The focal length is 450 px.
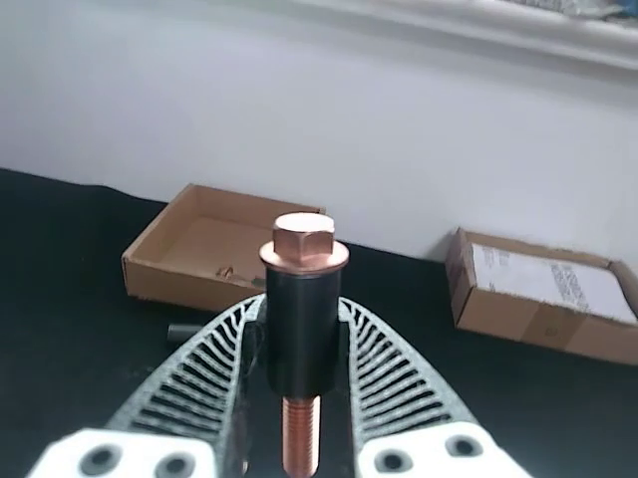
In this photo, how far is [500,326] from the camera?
43.6 cm

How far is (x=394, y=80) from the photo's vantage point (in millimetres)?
443

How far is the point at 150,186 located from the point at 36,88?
15.6cm

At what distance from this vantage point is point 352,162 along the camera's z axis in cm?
49.0

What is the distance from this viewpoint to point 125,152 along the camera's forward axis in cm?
52.0

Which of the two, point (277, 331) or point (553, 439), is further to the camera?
point (553, 439)

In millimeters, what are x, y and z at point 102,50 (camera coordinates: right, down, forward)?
(-219, -186, 465)

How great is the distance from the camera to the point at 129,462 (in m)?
0.072

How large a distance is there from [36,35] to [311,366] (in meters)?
0.510

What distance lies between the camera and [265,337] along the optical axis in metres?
0.125

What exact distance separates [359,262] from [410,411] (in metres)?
0.451

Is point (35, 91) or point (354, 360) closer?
point (354, 360)

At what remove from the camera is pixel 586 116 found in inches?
17.42

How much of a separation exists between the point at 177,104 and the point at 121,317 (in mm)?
228

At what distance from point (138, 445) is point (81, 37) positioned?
497 millimetres

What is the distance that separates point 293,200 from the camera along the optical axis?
52.0 centimetres

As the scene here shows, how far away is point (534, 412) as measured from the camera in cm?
37.5

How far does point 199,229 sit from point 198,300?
0.431ft

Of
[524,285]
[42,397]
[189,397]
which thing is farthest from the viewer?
[524,285]

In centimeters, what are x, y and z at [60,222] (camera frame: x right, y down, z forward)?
(-28.3, -1.0, 50.2)

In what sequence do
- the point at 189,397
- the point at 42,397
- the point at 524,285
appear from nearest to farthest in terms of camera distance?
1. the point at 189,397
2. the point at 42,397
3. the point at 524,285

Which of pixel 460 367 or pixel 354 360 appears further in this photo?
pixel 460 367

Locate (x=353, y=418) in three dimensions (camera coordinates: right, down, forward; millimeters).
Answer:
(7, 36, 88)
